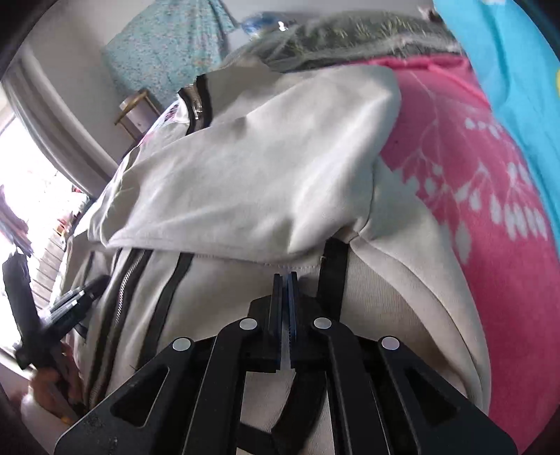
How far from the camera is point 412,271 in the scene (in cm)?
8.2

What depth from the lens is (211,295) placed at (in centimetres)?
12.0

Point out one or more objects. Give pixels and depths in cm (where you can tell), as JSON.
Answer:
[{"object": "folded sleeve", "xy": [245, 182], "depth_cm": 16.9}, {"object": "pink floral bedspread", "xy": [473, 175]}]

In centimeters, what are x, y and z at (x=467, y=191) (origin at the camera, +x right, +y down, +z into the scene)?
(11.9, -2.4, 9.7)

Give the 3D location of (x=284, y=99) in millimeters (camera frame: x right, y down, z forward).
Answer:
(4, -137, 201)

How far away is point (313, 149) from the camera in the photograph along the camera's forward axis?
6.18 inches

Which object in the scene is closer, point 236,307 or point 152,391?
point 152,391

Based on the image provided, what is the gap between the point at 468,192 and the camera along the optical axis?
0.097 m

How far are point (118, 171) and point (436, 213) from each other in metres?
0.523

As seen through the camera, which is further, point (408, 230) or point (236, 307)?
point (236, 307)

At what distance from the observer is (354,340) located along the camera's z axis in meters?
0.065

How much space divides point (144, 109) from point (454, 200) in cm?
224.9

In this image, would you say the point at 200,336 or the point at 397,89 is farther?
the point at 397,89

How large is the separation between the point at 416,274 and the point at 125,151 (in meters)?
2.278

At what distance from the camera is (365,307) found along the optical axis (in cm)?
8.6

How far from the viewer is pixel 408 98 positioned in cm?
17.1

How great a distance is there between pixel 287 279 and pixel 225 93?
269 mm

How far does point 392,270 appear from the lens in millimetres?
89
